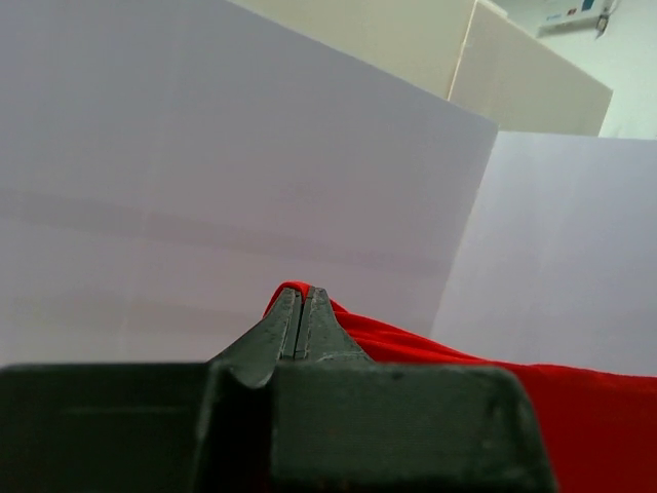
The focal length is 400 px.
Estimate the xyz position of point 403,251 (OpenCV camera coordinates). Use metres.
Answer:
(0.216, 0.002, 1.046)

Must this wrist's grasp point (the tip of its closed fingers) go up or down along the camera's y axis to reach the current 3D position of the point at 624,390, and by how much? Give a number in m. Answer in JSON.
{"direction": "down", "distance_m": 0.061}

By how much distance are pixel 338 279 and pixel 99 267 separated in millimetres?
516

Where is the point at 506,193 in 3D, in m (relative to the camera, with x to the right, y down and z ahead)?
(0.486, -0.149, 1.049)

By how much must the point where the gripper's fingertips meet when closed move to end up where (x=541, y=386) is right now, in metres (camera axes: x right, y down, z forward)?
(0.126, 0.058, 0.069)

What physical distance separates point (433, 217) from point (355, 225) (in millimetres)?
236

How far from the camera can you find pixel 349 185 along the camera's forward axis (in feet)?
2.976

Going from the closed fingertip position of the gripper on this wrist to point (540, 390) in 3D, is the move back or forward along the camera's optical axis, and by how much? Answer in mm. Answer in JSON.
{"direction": "forward", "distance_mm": 69}

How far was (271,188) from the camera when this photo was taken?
0.828 metres

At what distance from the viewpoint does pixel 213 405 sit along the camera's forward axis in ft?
0.137

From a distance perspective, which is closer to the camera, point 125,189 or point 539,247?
point 125,189

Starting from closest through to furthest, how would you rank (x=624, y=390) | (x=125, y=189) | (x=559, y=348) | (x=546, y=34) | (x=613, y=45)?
(x=624, y=390) < (x=125, y=189) < (x=559, y=348) < (x=613, y=45) < (x=546, y=34)

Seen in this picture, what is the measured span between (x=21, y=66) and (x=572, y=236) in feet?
3.502

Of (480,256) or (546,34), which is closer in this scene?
(480,256)

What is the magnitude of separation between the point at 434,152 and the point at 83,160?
2.438 feet

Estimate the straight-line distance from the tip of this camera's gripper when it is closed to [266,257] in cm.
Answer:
73.3

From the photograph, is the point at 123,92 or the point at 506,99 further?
the point at 506,99

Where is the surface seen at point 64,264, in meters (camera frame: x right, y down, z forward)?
(-0.448, 0.024, 0.697)

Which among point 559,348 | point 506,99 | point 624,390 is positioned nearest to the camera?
point 624,390

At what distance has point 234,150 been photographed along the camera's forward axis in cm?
76.7

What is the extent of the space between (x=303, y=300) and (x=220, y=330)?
0.797 metres

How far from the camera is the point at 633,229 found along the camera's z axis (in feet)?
2.573

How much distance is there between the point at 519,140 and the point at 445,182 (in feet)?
0.770

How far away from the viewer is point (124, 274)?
0.749m

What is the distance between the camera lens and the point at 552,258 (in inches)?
36.02

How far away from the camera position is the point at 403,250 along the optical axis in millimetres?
1044

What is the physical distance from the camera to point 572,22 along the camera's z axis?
8.718 ft
